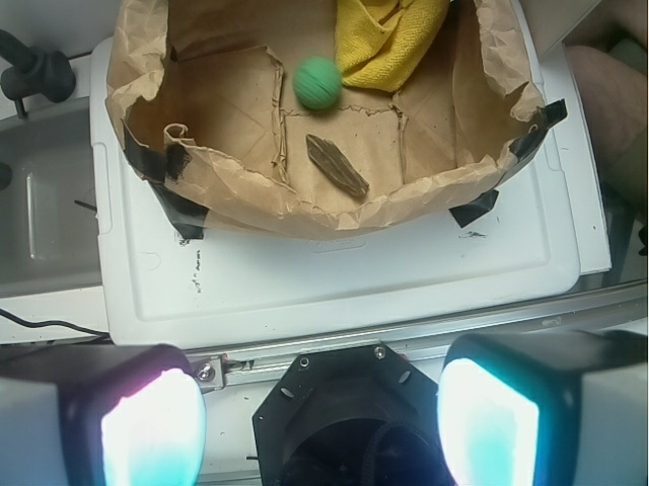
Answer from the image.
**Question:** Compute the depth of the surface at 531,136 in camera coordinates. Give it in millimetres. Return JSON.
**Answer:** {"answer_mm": 160}

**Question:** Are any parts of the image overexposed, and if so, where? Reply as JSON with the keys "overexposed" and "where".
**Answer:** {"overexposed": true, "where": "the glowing inner faces of the gripper fingers"}

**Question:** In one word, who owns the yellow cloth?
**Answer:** Unknown

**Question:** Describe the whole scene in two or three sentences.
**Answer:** An open brown paper bag or liner, held down with black tape, sits on a white plastic surface and holds a green ball, a yellow cloth and a brown, wood-like piece. Two dark gripper fingers with brightly glowing inner faces reach in from the bottom corners. A grey basin with a dark faucet-like fixture is at the left.

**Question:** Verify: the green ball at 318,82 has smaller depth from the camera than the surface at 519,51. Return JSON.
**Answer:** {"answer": false}

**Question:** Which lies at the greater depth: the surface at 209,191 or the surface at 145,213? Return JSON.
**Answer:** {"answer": "surface at 145,213"}

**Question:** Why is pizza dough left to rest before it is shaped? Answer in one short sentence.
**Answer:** Resting lets the yeast make the dough rise and relaxes the gluten so it stretches easily.

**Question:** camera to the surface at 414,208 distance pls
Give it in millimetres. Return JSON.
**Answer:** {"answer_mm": 160}

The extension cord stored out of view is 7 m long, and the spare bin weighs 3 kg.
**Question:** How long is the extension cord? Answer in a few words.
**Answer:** 7 m long

